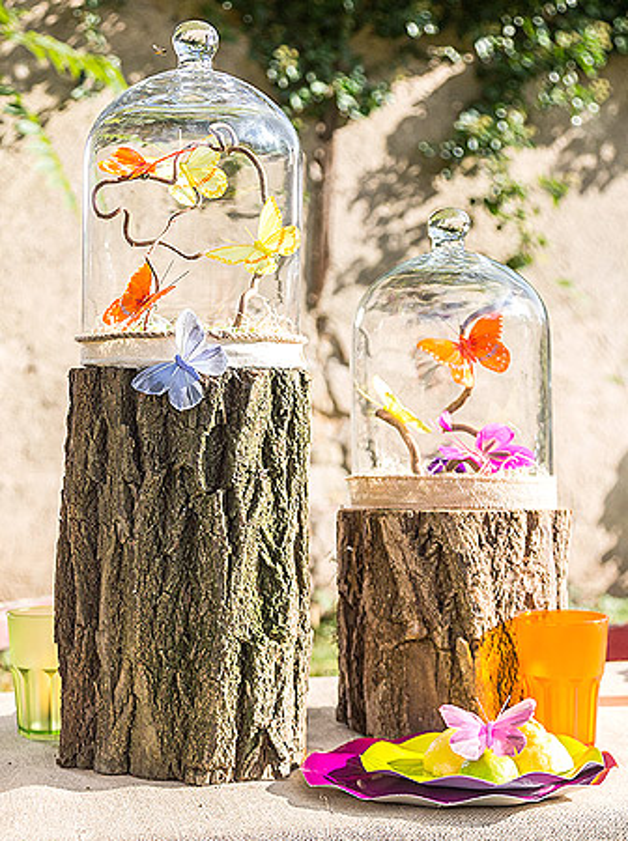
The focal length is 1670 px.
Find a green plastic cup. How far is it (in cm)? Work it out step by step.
Location: (36, 671)
Endpoints: (28, 608), (42, 739)
Span in pixels = √((42 − 28)² + (739 − 608)²) = 132 px
Real span ≈ 11.6 cm
Depth = focal length × real span ÷ span in pixels = 1670 × 11.6 ÷ 132 = 146.8 cm
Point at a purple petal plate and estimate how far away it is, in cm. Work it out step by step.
Location: (440, 789)
Endpoints: (301, 770), (600, 782)
Span in pixels = √((600 − 301)² + (782 − 770)²) = 299 px
Real span ≈ 22.8 cm
Depth = focal length × real span ÷ span in pixels = 1670 × 22.8 ÷ 299 = 127.3 cm
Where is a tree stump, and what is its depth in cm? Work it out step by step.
Location: (184, 580)
Endpoints: (180, 778), (214, 378)
Span in pixels = √((214 − 180)² + (778 − 378)²) = 401 px
Real span ≈ 32.8 cm
Depth = focal length × real span ÷ span in pixels = 1670 × 32.8 ÷ 401 = 136.6 cm
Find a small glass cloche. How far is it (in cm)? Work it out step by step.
Location: (191, 212)
Endpoints: (165, 357), (206, 25)
Span in pixels = √((206 − 165)² + (357 − 25)²) = 335 px
Real span ≈ 29.6 cm
Depth = focal length × real span ÷ span in pixels = 1670 × 29.6 ÷ 335 = 147.6 cm
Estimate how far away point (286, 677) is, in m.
1.390
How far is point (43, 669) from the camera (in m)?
1.469
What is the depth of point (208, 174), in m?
1.421
